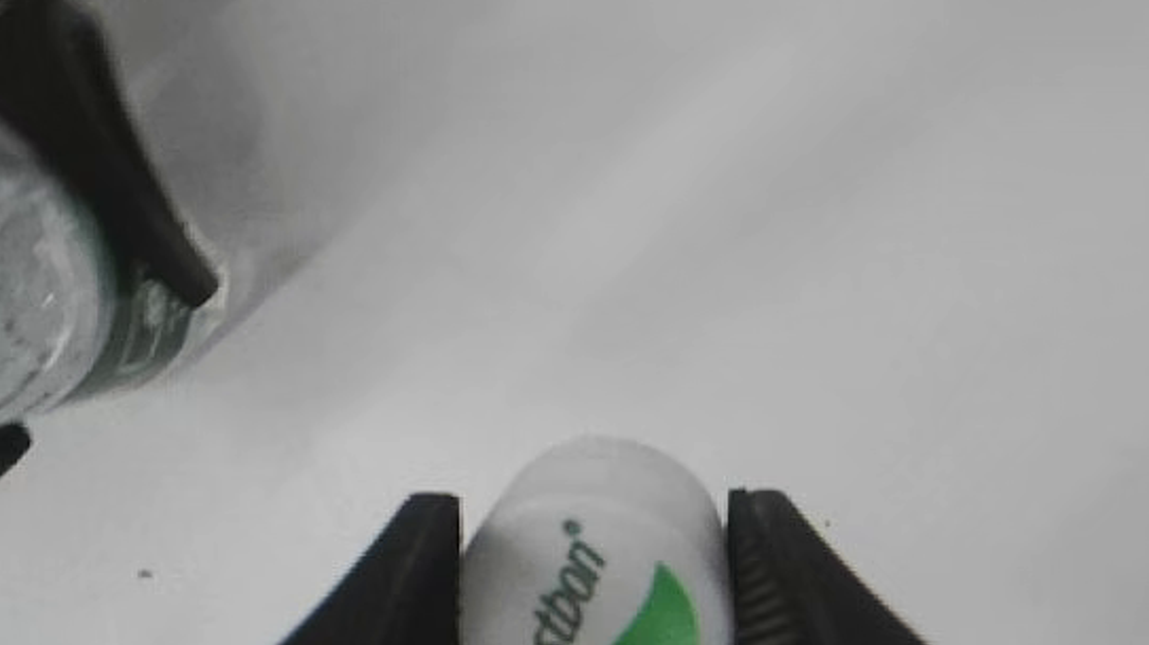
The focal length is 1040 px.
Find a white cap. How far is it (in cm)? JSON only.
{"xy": [595, 582], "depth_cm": 10.6}
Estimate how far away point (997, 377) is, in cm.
31.3
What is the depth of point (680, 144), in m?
0.304
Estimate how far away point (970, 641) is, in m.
0.318
